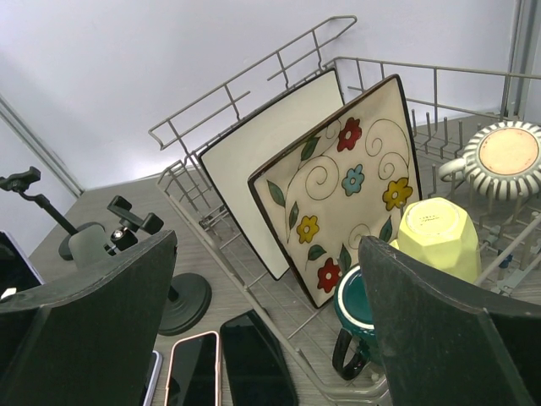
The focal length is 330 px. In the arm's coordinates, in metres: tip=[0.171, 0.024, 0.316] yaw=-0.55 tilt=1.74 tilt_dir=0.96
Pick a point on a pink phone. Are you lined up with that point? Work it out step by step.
Pink phone: at (194, 384)
Spot straight below the gripper: (340, 384)
Error right in the image ≈ -0.209 m
Error up in the image ≈ 0.076 m
Image right, in the arm's axes = (cos(yaw), sin(yaw)) = (cos(-0.55), sin(-0.55)) = (0.853, -0.523)
Image up, in the arm's axes = (-sin(yaw), cos(yaw)) = (0.523, 0.853)
Move = error right * image right + error up * image up = -0.209 * (0.853, -0.523) + 0.076 * (0.523, 0.853) = (-0.139, 0.174) m
Goal = tip + move = (0.171, 0.024) + (-0.139, 0.174) = (0.032, 0.198) m
Length of the move = sqrt((-0.139)^2 + 0.174^2) = 0.223 m
Lined up (within 0.02 m)? 0.223 >= 0.02, so no
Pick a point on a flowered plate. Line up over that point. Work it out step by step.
Flowered plate: at (335, 188)
Spot straight below the gripper: (340, 384)
Error right in the image ≈ 0.030 m
Error up in the image ≈ 0.193 m
Image right, in the arm's axes = (cos(yaw), sin(yaw)) = (cos(-0.55), sin(-0.55)) = (0.853, -0.523)
Image up, in the arm's axes = (-sin(yaw), cos(yaw)) = (0.523, 0.853)
Move = error right * image right + error up * image up = 0.030 * (0.853, -0.523) + 0.193 * (0.523, 0.853) = (0.127, 0.149) m
Goal = tip + move = (0.171, 0.024) + (0.127, 0.149) = (0.298, 0.173) m
Length of the move = sqrt(0.127^2 + 0.149^2) = 0.196 m
Lined up before the move (within 0.02 m)? 0.196 >= 0.02, so no
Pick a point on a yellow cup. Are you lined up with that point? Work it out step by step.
Yellow cup: at (436, 236)
Spot straight below the gripper: (340, 384)
Error right in the image ≈ 0.110 m
Error up in the image ≈ 0.115 m
Image right, in the arm's axes = (cos(yaw), sin(yaw)) = (cos(-0.55), sin(-0.55)) = (0.853, -0.523)
Image up, in the arm's axes = (-sin(yaw), cos(yaw)) = (0.523, 0.853)
Move = error right * image right + error up * image up = 0.110 * (0.853, -0.523) + 0.115 * (0.523, 0.853) = (0.154, 0.041) m
Goal = tip + move = (0.171, 0.024) + (0.154, 0.041) = (0.325, 0.065) m
Length of the move = sqrt(0.154^2 + 0.041^2) = 0.159 m
Lined up (within 0.02 m)? 0.159 >= 0.02, so no
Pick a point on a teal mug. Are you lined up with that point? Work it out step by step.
Teal mug: at (352, 308)
Spot straight below the gripper: (340, 384)
Error right in the image ≈ 0.018 m
Error up in the image ≈ 0.073 m
Image right, in the arm's axes = (cos(yaw), sin(yaw)) = (cos(-0.55), sin(-0.55)) = (0.853, -0.523)
Image up, in the arm's axes = (-sin(yaw), cos(yaw)) = (0.523, 0.853)
Move = error right * image right + error up * image up = 0.018 * (0.853, -0.523) + 0.073 * (0.523, 0.853) = (0.054, 0.053) m
Goal = tip + move = (0.171, 0.024) + (0.054, 0.053) = (0.225, 0.077) m
Length of the move = sqrt(0.054^2 + 0.053^2) = 0.076 m
Lined up (within 0.02 m)? 0.076 >= 0.02, so no
